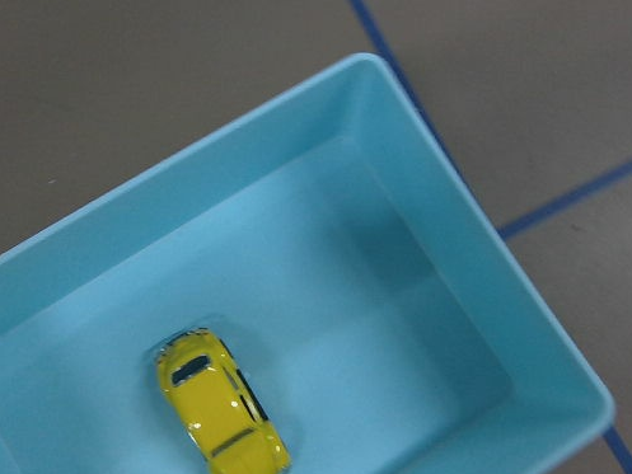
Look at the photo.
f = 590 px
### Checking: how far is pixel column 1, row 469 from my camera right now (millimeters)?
358 mm, roughly.

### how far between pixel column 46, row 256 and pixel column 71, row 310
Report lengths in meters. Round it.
Looks like 0.09 m.

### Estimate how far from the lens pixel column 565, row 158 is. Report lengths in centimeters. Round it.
About 43 cm.

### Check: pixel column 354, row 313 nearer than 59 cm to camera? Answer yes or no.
yes

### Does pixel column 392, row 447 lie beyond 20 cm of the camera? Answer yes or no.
yes

